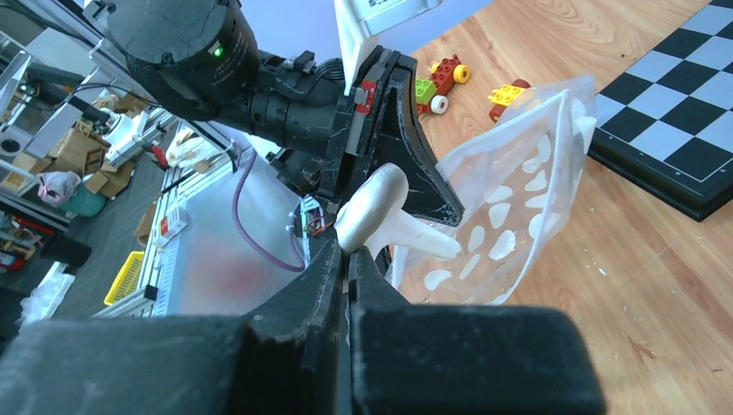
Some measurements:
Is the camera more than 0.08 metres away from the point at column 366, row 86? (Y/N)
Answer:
Y
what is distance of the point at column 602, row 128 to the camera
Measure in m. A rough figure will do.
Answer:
0.39
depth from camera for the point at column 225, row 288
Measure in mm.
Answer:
656
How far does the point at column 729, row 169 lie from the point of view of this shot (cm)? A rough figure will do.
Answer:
31
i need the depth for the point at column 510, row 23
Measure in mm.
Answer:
608
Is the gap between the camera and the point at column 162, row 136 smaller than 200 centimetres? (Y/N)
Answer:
Y
